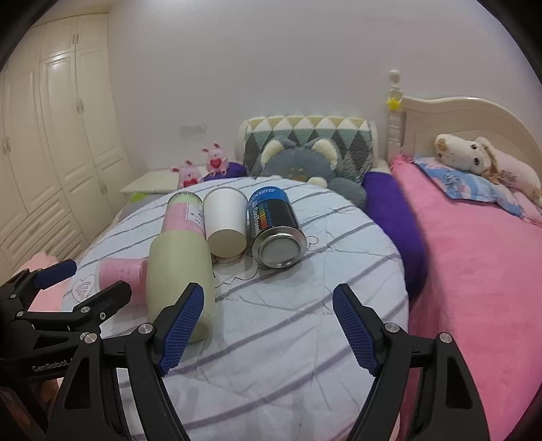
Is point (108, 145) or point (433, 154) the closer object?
point (433, 154)

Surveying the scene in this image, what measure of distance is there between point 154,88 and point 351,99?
1399 mm

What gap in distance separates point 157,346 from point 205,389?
0.119 m

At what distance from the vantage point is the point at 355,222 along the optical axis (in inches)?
12.18

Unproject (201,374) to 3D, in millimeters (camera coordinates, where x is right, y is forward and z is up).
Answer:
(-60, 151, -128)

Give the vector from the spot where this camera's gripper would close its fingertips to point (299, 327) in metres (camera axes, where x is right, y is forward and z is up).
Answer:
(0.030, 0.055, -0.054)

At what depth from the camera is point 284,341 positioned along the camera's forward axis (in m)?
0.173

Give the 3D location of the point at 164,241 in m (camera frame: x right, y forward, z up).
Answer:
(-0.110, 0.205, -0.009)

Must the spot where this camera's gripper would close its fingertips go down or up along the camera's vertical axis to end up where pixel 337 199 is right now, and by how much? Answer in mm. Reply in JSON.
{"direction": "up", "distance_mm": 98}

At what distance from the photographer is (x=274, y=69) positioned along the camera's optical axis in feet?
2.974

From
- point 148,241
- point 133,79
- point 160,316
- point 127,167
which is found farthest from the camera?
point 127,167

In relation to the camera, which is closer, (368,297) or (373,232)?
(368,297)

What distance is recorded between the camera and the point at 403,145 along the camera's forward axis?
89.7 centimetres

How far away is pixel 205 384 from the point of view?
0.467ft

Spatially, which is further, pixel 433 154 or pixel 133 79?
pixel 133 79

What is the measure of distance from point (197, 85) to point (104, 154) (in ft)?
3.689

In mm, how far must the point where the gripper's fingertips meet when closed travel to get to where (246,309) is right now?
93

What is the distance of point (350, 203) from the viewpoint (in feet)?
1.197

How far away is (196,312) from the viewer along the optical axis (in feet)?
0.337

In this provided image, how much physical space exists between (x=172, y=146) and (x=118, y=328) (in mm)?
1596

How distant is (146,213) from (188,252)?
0.302 meters

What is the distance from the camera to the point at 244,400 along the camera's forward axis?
0.129 metres

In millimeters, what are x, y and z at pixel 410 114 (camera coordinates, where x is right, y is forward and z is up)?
(748, 773, 616)

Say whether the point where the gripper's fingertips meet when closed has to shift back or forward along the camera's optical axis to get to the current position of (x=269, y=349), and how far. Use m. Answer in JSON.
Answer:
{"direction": "forward", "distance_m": 0.039}

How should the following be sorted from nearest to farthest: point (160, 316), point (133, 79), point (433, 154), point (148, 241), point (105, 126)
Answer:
point (160, 316) < point (148, 241) < point (433, 154) < point (133, 79) < point (105, 126)

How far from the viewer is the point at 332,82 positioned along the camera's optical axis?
0.857 meters

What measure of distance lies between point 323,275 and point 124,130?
7.059 ft
